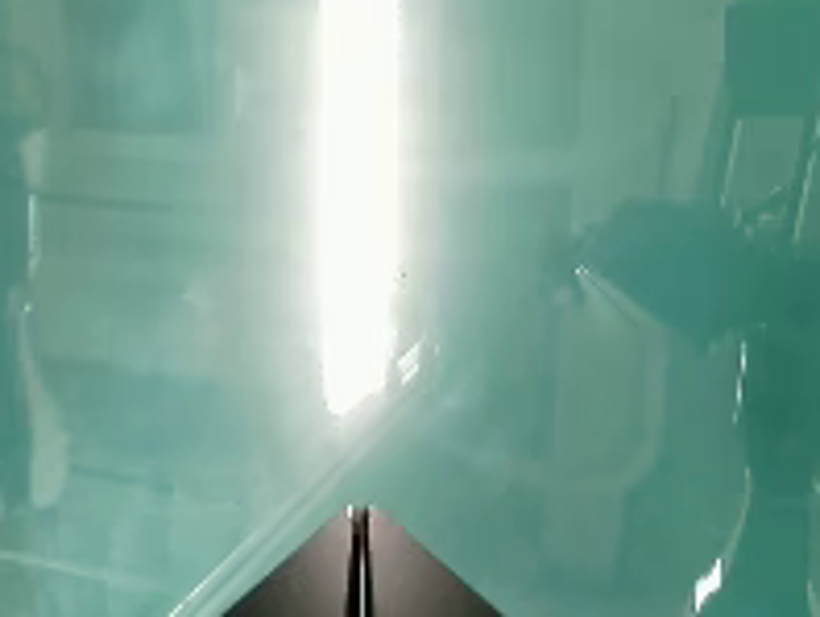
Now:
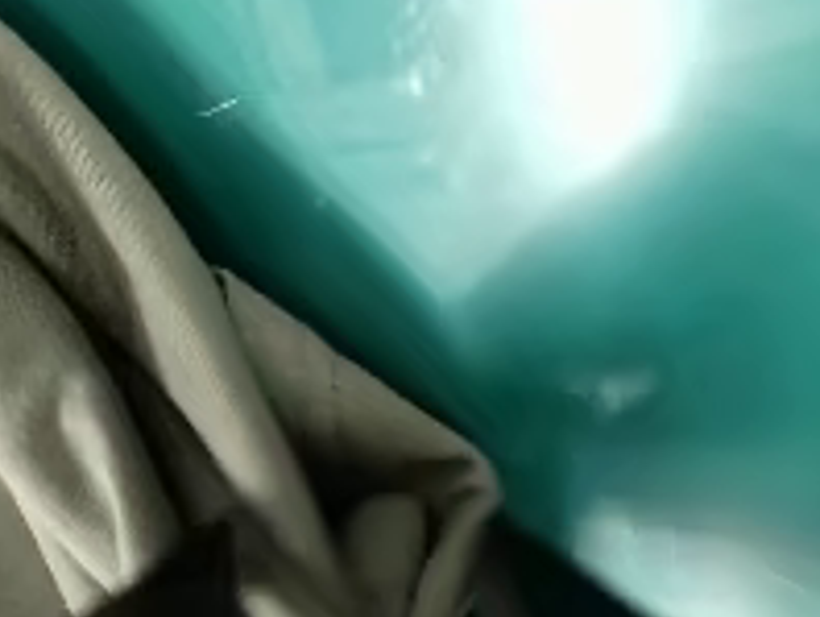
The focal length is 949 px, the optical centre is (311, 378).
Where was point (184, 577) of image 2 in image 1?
on the gripper
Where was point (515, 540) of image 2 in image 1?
on the gripper
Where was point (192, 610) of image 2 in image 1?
on the gripper
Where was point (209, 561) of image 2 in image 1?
on the gripper
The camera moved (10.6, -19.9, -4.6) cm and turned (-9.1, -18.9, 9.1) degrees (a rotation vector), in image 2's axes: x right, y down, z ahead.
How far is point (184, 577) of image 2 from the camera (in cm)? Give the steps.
In image 1: it moves with the camera, so can't triangulate
Depth by eye ≈ 15.7 cm
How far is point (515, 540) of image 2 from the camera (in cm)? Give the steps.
In image 1: it moves with the camera, so can't triangulate
Depth by eye ≈ 17.2 cm
